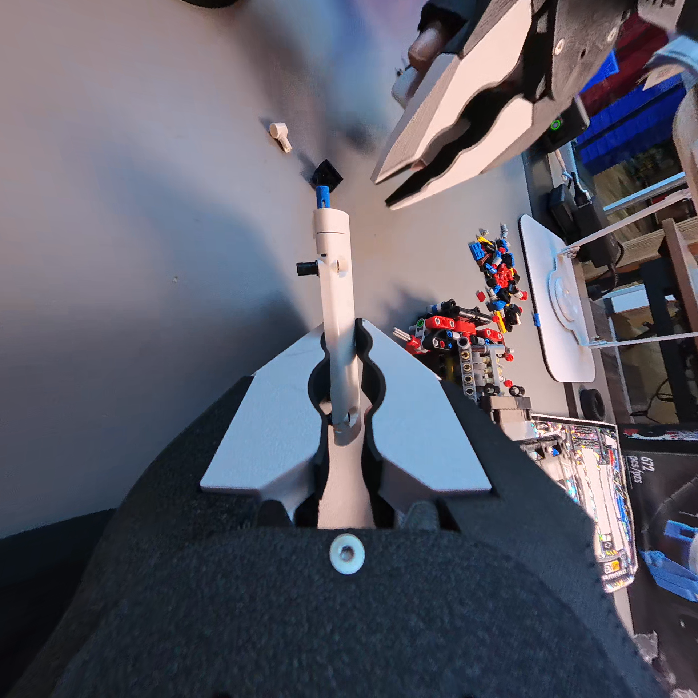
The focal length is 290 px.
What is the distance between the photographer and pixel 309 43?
21.8 centimetres

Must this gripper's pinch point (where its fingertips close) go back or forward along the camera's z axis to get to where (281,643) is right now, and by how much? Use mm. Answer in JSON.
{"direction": "back", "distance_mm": 112}

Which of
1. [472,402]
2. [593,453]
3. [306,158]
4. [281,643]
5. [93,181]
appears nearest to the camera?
[281,643]

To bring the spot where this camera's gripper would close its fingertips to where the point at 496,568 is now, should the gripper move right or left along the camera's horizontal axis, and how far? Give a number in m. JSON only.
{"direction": "right", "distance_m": 0.024}

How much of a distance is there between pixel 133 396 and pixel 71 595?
62 millimetres

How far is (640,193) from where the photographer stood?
2966 mm

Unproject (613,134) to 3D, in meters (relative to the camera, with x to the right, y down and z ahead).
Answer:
(3.194, -2.593, 3.537)

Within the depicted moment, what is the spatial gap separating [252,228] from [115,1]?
12.0 cm

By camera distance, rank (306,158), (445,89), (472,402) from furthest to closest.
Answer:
(306,158) → (445,89) → (472,402)

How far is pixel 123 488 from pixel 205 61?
0.221 metres

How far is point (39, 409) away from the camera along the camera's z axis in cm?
10.2

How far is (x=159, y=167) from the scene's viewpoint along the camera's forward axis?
5.50 inches

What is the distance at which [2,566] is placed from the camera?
8.3 cm

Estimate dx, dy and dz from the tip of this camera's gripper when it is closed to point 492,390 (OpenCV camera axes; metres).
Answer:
(0.088, 0.040, 0.028)

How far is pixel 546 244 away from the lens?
16.54 inches

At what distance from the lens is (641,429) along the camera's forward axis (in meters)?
0.411

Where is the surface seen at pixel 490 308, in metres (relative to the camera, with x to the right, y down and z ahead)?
(0.143, -0.041, 0.296)

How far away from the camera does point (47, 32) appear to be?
0.406 ft

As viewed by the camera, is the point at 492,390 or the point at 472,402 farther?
the point at 492,390

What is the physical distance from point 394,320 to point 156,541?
0.600ft

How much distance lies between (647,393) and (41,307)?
15.235 feet

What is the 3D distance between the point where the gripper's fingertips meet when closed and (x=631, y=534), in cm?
43.1

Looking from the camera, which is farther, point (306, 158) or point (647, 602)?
point (647, 602)

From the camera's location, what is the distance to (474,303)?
0.284 m

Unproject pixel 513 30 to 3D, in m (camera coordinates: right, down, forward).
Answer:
(0.080, -0.155, 0.142)

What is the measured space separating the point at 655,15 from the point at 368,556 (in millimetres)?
276

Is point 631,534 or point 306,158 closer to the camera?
point 306,158
